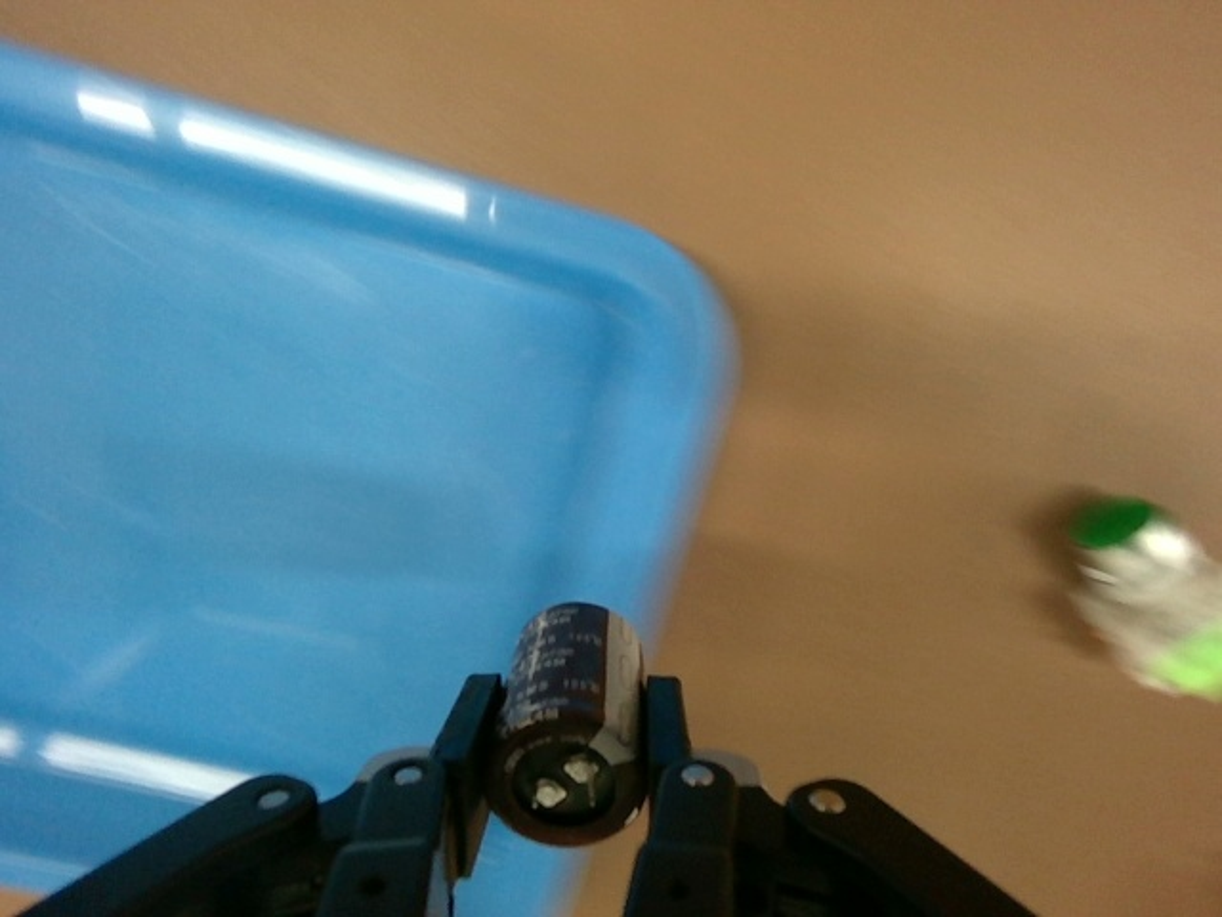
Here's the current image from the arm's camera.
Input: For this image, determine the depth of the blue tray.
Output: 24.2 cm.
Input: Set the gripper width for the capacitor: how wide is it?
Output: 2.7 cm.
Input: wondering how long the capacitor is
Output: 5.0 cm.
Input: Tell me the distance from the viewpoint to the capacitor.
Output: 14.2 cm.
